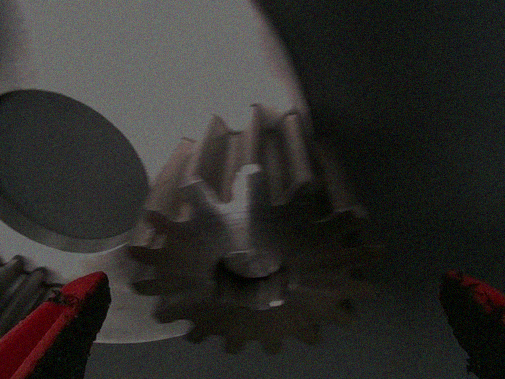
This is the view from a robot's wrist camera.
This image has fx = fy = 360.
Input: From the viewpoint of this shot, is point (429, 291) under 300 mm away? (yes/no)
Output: Yes.
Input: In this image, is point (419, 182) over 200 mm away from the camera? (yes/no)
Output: No.
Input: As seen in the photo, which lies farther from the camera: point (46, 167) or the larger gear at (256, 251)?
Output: Point (46, 167).
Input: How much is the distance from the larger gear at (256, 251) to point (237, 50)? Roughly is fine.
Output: Roughly 42 mm.
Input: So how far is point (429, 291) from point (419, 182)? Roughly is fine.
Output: Roughly 43 mm.
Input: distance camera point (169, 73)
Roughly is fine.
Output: Roughly 78 mm.
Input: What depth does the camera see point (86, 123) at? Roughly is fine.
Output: Roughly 89 mm.
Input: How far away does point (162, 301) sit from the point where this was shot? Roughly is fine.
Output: Roughly 77 mm.
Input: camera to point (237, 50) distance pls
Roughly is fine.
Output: Roughly 75 mm.
